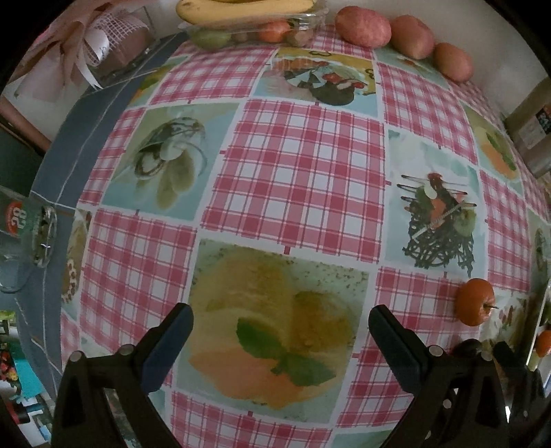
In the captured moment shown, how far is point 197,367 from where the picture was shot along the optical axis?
0.401ft

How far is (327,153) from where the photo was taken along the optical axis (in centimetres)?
14.8

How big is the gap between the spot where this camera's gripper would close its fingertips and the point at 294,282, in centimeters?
1.4

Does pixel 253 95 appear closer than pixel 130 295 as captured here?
No

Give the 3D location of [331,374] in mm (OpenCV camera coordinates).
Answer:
(35, 88, 119)

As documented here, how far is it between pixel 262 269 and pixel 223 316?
4.1 centimetres

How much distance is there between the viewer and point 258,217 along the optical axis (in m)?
0.14

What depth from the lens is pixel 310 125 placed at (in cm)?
15.3

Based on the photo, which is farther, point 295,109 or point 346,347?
point 295,109

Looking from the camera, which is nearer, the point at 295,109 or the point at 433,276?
the point at 433,276

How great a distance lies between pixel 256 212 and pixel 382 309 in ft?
0.32

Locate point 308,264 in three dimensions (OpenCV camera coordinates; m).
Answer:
(0.018, 0.014, 0.134)

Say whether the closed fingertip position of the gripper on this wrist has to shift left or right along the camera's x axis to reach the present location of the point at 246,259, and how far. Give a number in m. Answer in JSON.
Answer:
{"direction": "left", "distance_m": 0.021}

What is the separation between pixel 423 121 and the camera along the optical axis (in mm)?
151

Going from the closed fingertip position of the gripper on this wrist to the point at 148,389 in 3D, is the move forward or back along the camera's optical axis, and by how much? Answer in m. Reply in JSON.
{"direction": "back", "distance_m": 0.079}

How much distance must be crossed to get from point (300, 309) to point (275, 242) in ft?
0.15

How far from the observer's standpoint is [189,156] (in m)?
0.15

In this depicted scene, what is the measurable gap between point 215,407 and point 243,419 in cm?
2.2

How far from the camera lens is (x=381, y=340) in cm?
8.8

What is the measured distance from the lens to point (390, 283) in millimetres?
129

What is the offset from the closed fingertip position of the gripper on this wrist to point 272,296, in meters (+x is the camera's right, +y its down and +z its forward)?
(-0.004, -0.001, 0.000)

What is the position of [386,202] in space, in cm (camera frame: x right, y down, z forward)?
(7.9, -2.9, 13.9)

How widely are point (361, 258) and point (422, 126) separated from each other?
15.3cm

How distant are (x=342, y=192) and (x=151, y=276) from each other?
0.15 meters

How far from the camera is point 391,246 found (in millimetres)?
133
